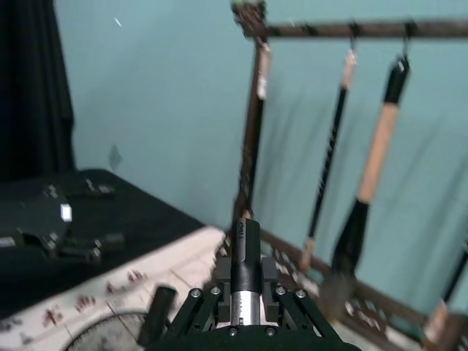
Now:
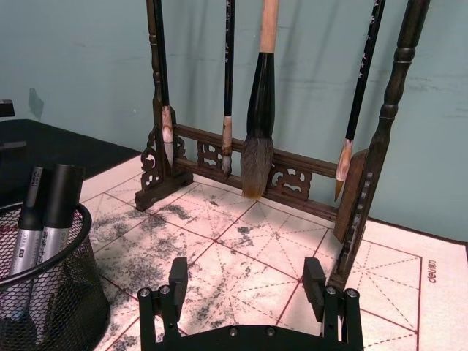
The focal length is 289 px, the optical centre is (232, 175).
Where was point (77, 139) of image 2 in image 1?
[147, 199]
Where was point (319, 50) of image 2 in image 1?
[404, 176]
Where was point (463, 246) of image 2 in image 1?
out of view
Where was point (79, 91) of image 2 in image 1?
[156, 157]
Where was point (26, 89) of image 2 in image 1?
[109, 145]
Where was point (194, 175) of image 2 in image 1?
hidden
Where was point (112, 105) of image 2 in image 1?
[185, 176]
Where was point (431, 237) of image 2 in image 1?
out of view
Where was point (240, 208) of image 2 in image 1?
hidden
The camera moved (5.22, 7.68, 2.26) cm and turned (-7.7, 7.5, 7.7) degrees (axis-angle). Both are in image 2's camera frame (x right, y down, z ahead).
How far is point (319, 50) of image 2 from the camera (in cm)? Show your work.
Same point in image 1: (404, 176)
Lens distortion: small
Corrected for the turn = (404, 176) rotated by (7.7, -7.5, -7.7) degrees = (354, 119)
Shift in y = 119 - 50 = 69 px
Pixels from centre = 119 - 175 = -56 px
Depth = (focal length · move down - pixels from centre · move ahead) / shift = (289 · 7.68 - (-56) · 2.26) / 69 = (2219.52 - (-126.56)) / 69 = 2346.08 / 69 = 34.0 cm
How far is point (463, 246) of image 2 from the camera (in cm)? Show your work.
Same point in image 1: out of view, so can't triangulate
Depth by eye ≈ 31.9 cm
